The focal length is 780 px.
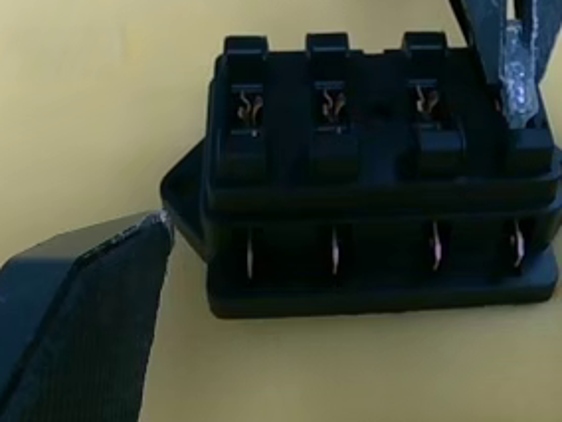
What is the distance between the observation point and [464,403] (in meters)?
0.130

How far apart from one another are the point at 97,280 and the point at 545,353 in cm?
8.3

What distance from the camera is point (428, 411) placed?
0.131m

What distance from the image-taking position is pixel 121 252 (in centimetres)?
8.7

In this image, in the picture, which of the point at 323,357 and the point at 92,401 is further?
the point at 323,357

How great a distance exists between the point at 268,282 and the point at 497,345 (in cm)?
4.2

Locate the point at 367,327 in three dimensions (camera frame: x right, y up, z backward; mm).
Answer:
(16, -21, -143)

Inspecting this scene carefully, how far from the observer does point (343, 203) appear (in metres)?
0.131

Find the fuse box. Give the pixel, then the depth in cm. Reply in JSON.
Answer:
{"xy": [376, 179], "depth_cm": 12.9}

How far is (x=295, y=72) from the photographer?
0.460ft

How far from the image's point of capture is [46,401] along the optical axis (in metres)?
0.068

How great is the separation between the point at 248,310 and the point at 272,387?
0.047ft

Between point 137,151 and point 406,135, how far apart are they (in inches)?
2.58

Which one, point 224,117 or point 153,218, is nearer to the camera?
point 153,218

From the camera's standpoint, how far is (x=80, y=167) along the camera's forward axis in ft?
0.566

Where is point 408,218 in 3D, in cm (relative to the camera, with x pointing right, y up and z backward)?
(2.2, -0.1, -13.3)

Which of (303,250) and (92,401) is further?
(303,250)

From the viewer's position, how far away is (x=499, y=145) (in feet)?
0.423
